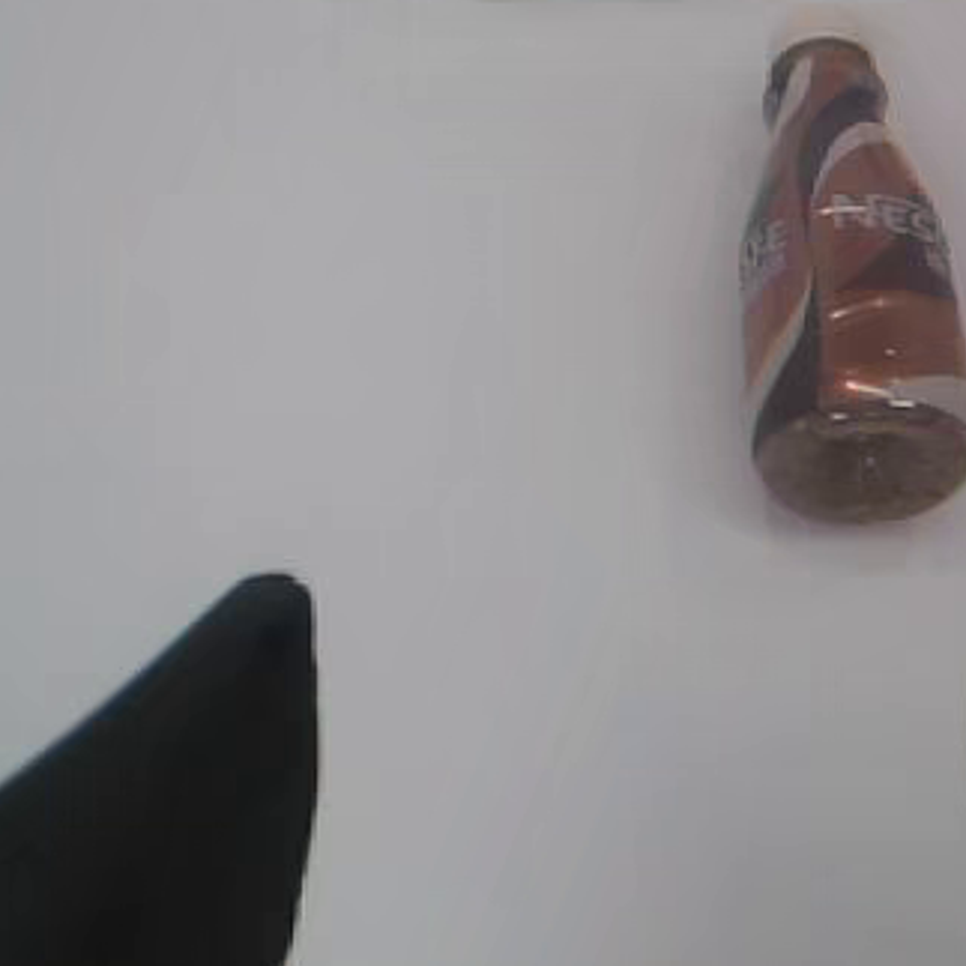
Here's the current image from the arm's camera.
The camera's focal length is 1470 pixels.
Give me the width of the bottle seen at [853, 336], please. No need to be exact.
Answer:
My estimate is 5 centimetres.
